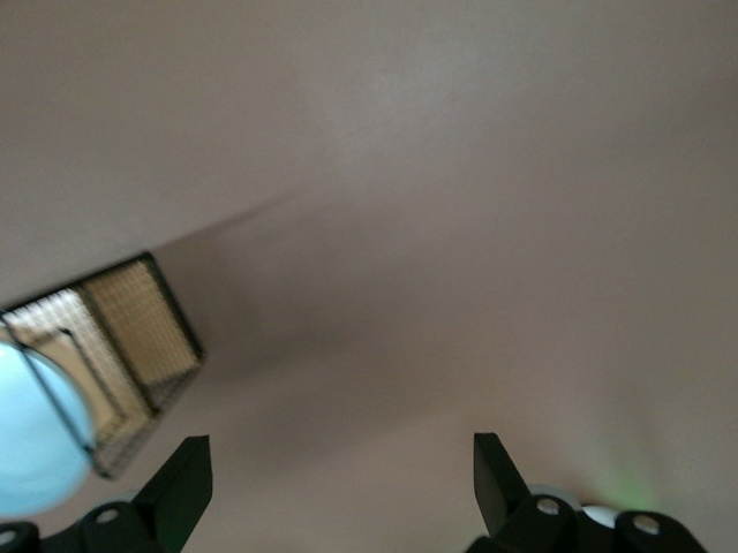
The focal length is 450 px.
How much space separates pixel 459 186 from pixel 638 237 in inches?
9.67

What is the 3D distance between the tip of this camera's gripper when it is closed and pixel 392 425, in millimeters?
495

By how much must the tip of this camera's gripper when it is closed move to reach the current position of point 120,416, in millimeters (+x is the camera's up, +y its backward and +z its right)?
(-76, -270, -236)

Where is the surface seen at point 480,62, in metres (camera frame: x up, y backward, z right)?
(0.251, -0.517, 0.126)

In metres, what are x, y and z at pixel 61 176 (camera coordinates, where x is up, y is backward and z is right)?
(0.123, -0.536, -0.377)

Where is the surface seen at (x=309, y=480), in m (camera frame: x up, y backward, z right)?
(-0.299, -0.654, -0.092)

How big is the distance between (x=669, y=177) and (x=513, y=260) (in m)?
0.22

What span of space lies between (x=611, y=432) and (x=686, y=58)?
0.50 metres

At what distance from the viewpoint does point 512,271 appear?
0.58 meters

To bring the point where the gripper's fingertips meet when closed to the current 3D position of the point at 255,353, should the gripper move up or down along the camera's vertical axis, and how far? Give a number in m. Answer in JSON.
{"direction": "down", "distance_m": 0.041}

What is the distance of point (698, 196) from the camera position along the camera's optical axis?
0.56m

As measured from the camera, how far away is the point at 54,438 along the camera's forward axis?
422 millimetres

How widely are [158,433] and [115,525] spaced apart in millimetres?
605

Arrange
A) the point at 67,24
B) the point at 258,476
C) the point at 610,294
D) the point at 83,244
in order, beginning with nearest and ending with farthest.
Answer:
the point at 67,24, the point at 83,244, the point at 610,294, the point at 258,476

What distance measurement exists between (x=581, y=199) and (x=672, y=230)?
131 mm

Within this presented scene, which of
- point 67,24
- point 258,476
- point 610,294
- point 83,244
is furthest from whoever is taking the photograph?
point 258,476

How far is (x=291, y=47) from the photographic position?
0.51 meters

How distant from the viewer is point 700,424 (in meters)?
0.65

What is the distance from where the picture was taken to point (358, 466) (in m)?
0.65

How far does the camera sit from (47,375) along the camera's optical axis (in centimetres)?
40.7

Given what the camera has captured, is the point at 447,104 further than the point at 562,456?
No

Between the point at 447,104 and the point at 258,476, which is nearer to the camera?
the point at 447,104

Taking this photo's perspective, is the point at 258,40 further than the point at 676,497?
No

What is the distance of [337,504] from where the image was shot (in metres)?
0.67

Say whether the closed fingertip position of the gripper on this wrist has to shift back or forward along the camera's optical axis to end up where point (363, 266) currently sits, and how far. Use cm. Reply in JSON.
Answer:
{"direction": "forward", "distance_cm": 41.1}

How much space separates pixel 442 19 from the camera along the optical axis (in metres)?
0.50

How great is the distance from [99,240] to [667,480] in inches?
34.40
